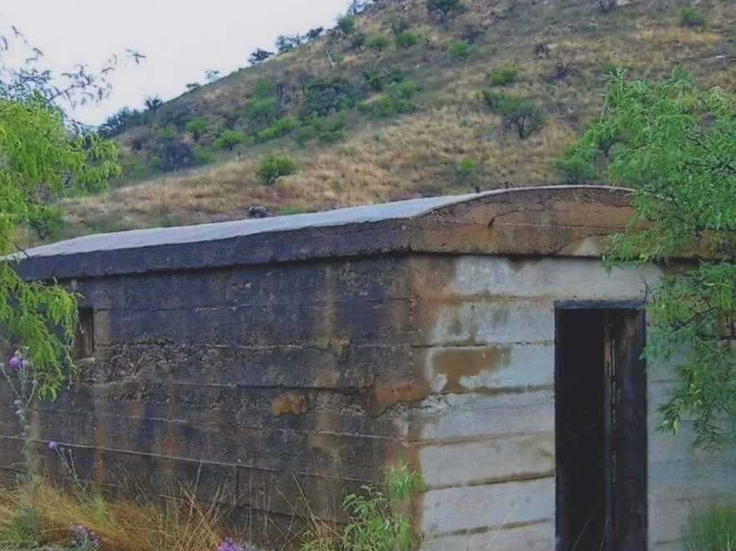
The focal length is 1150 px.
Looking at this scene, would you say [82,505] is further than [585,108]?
No

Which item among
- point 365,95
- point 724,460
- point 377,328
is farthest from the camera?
point 365,95

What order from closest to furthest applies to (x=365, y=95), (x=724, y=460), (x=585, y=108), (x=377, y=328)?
1. (x=377, y=328)
2. (x=724, y=460)
3. (x=585, y=108)
4. (x=365, y=95)

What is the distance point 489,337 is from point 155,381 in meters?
2.80

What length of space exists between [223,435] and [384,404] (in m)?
1.64

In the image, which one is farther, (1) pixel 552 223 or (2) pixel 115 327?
(2) pixel 115 327

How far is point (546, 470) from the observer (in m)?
6.92

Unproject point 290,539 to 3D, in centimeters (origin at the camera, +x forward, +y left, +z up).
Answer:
(710, 48, -164)

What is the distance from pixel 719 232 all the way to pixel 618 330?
1.21 m

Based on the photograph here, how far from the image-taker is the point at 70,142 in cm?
650

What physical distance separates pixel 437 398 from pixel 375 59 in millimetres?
43048

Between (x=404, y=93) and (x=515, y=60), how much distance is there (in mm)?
4391

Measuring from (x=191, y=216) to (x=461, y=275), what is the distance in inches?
1087

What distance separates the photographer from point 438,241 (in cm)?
648

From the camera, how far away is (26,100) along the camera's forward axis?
5.93m

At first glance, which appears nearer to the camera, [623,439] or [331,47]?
[623,439]

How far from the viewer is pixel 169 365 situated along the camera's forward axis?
821 centimetres

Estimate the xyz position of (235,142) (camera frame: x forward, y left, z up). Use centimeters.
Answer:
(4301, 492, 492)

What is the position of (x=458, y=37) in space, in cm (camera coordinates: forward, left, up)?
(4766, -374, 981)

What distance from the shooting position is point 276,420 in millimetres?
7303

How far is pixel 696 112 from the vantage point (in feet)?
21.0

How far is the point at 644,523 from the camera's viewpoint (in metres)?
7.42

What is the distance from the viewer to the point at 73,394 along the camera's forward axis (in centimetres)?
921
